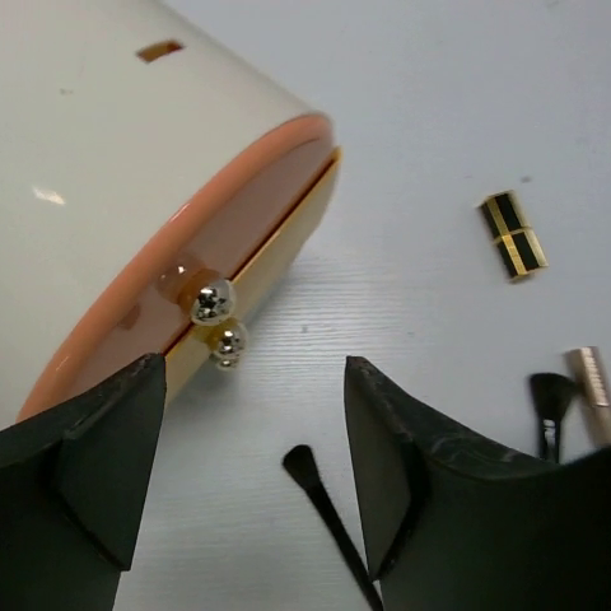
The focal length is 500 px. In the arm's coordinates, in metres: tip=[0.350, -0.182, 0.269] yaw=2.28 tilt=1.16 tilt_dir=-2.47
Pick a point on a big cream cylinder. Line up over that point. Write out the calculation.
Big cream cylinder: at (71, 149)
Going straight down, the gripper lands at: (238, 418)
Offset right in the image ~ -0.062 m
Offset up in the image ~ 0.073 m
Image right, in the arm's axes = (cos(yaw), sin(yaw)) = (cos(2.28), sin(2.28)) = (-0.651, 0.759)
Image up, in the arm's axes = (-sin(yaw), cos(yaw)) = (-0.759, -0.651)
Move = offset right * image right + offset up * image up = -0.062 * (-0.651, 0.759) + 0.073 * (-0.759, -0.651) = (-0.015, -0.095) m
New position = tip + move = (0.350, -0.182) + (-0.015, -0.095) = (0.335, -0.277) m
Length of the move = sqrt((-0.015)**2 + (-0.095)**2) = 0.096 m
Lined up before the move (within 0.02 m)? 0.096 >= 0.02, so no
